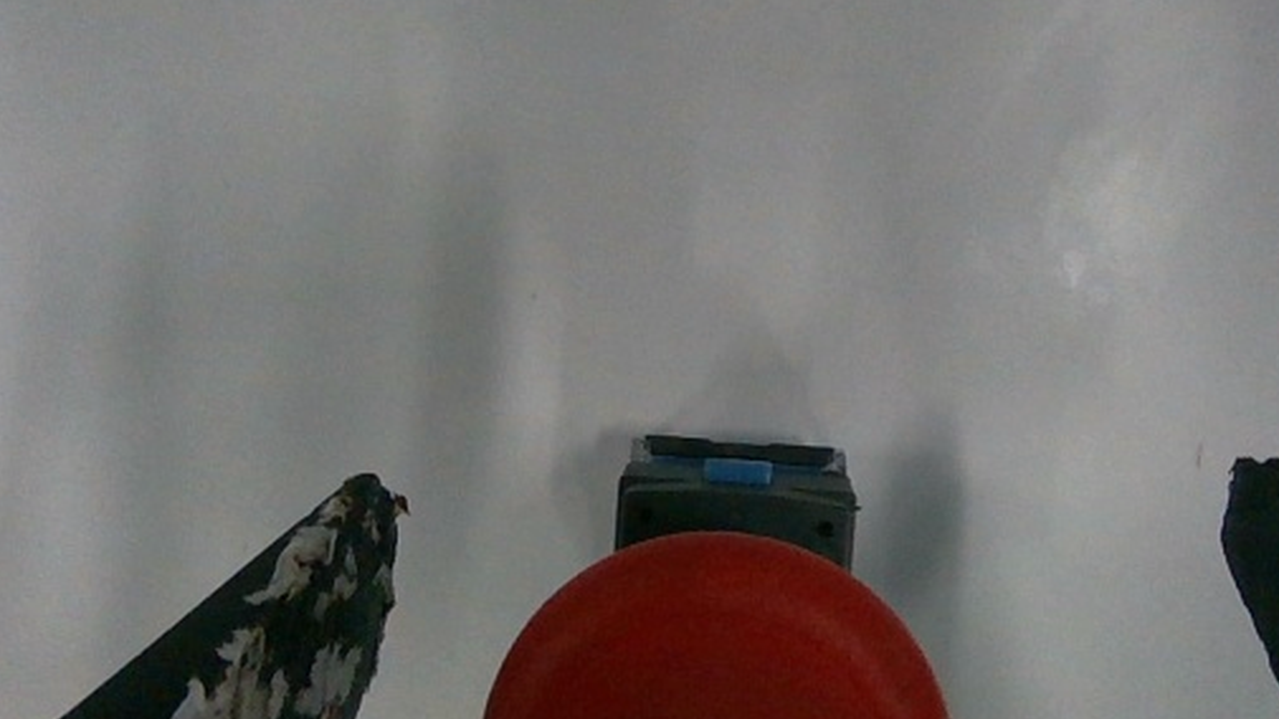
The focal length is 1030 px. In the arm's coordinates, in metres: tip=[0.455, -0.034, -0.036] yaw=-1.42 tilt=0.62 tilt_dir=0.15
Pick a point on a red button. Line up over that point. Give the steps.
Red button: at (715, 712)
Where the gripper would land: (808, 479)
Offset right in the image ≈ -0.010 m
Offset up in the image ≈ -0.015 m
Image right, in the arm's axes = (cos(yaw), sin(yaw)) = (cos(-1.42), sin(-1.42)) = (0.150, -0.989)
Image up, in the arm's axes = (-sin(yaw), cos(yaw)) = (0.989, 0.150)
Move = offset right × image right + offset up × image up = -0.010 × (0.150, -0.989) + (-0.015) × (0.989, 0.150) = (-0.016, 0.008) m
New position = tip + move = (0.455, -0.034) + (-0.016, 0.008) = (0.439, -0.026) m
Length of the move = √((-0.016)² + 0.008²) = 0.018 m
Lined up before moving (within 0.02 m)? 0.018 < 0.02, so yes
